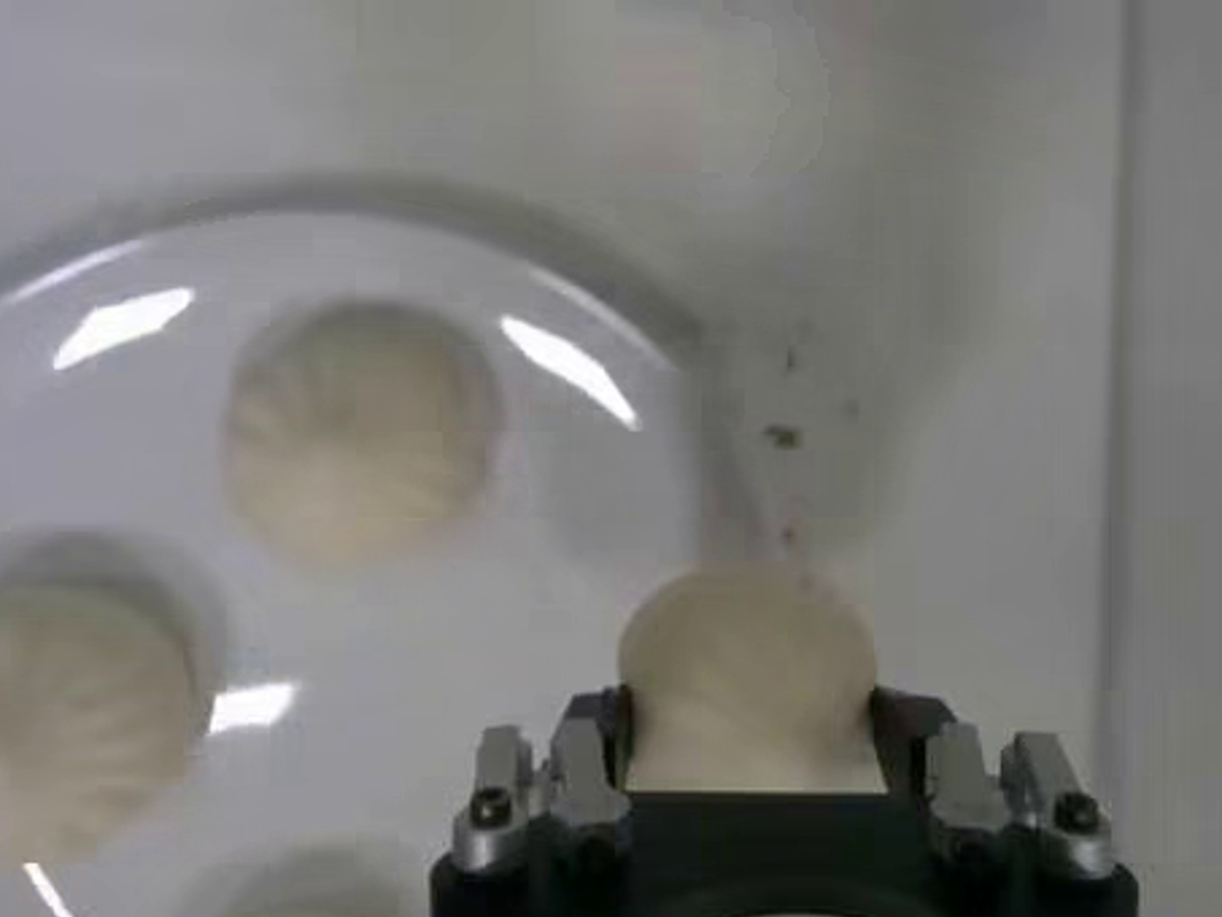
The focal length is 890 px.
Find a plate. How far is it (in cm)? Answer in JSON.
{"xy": [33, 443], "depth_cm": 29.2}
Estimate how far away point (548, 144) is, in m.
0.36
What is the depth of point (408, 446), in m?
0.33
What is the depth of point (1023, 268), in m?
0.42
